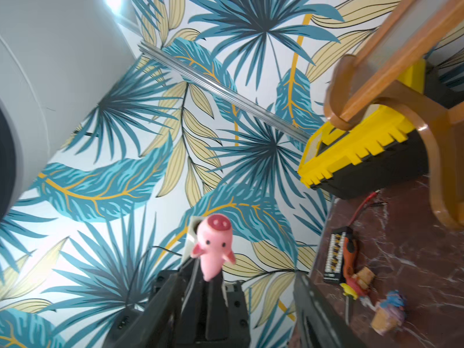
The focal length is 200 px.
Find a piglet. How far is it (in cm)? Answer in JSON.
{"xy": [213, 247], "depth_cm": 13.6}
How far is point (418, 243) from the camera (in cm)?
36.6
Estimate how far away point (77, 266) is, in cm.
61.0
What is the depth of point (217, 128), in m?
0.796
